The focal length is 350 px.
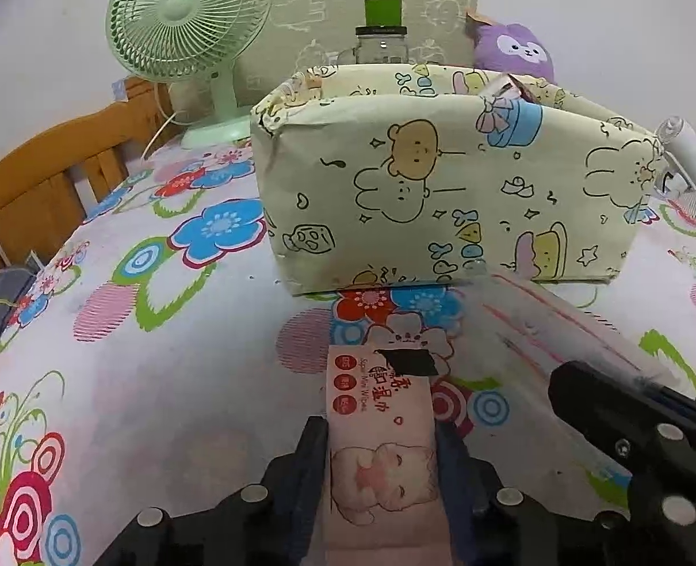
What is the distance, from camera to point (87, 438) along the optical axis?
127 mm

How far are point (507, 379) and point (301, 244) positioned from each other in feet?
0.352

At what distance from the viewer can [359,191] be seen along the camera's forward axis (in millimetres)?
136

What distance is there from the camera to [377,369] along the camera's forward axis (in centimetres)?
13.2

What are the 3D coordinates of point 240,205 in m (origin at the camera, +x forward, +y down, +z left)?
(0.279, -0.065, 0.088)

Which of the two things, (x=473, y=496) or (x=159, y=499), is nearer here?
(x=473, y=496)

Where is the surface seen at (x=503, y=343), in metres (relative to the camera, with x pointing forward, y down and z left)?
(0.149, 0.026, -0.071)

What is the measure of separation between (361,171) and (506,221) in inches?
2.77

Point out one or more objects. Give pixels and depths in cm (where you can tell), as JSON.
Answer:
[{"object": "purple plush", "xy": [516, 50], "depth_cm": 43.3}, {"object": "green fan", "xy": [188, 10]}, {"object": "cream cartoon-print fabric bin", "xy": [449, 193], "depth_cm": 14.0}, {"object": "clear plastic pack", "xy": [541, 320]}, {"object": "desk", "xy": [156, 395], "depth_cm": 14.5}, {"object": "glass jar", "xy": [382, 41]}]

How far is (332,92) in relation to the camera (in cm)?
24.2

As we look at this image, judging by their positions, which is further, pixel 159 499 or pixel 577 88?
pixel 577 88

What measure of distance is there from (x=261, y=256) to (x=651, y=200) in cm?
40.2

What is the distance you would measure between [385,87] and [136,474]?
0.282 metres

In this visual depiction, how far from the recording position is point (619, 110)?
54.8 centimetres

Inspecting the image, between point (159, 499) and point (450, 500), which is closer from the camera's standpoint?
point (450, 500)

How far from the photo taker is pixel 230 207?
280 millimetres

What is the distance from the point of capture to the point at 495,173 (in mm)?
134

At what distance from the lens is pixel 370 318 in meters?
0.170
